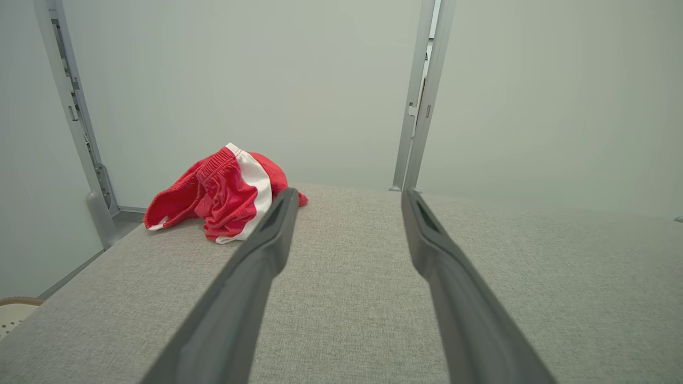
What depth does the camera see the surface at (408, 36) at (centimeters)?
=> 67.3
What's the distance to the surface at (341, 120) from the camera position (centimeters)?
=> 77.1
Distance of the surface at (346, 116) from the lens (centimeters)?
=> 76.5
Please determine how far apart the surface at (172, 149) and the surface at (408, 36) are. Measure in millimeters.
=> 790
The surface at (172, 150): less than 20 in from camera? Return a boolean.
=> False
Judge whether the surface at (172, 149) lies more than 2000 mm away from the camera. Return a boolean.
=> False
